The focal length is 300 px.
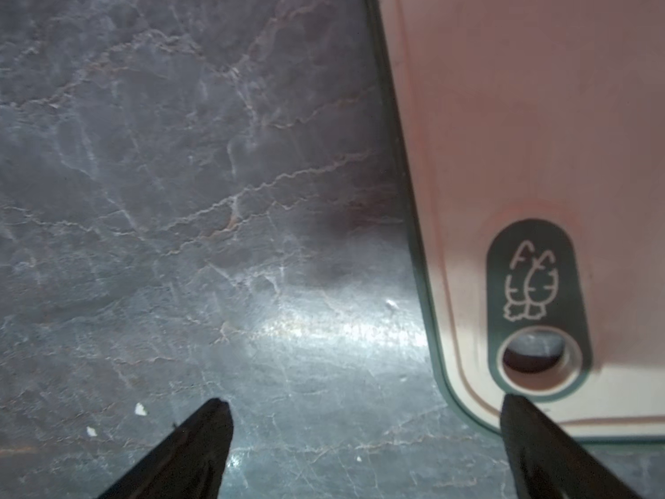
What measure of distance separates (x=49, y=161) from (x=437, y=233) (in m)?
0.17

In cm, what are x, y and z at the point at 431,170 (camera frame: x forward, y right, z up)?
(9.4, 3.2, 2.4)

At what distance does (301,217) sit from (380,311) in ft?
0.16

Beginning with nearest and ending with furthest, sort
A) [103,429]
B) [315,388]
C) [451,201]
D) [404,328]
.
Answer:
[451,201], [404,328], [315,388], [103,429]

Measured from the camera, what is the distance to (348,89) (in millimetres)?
101

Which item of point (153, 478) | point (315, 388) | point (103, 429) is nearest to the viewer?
point (153, 478)

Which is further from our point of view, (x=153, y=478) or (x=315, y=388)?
(x=315, y=388)

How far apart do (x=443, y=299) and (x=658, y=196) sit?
6.9 centimetres

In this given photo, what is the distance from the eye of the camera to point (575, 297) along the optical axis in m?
0.09

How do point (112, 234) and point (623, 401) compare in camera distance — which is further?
point (112, 234)

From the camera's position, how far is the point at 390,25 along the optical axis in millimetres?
87

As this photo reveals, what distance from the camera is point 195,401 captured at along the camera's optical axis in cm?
17.0

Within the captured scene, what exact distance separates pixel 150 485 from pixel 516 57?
0.13 metres

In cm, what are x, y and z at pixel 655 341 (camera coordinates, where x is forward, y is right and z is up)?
(9.3, 11.3, -3.0)

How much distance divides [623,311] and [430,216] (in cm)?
7.2

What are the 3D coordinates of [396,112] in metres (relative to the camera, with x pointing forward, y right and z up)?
(0.095, 0.021, 0.041)

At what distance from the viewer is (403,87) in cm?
9.0

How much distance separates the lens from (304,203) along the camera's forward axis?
0.12 meters

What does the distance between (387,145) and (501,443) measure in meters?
0.13

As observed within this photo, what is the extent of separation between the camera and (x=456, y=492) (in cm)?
13.8

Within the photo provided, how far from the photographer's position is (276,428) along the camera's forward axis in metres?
0.16

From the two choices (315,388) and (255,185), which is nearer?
(255,185)

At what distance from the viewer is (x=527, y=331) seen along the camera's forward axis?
103mm
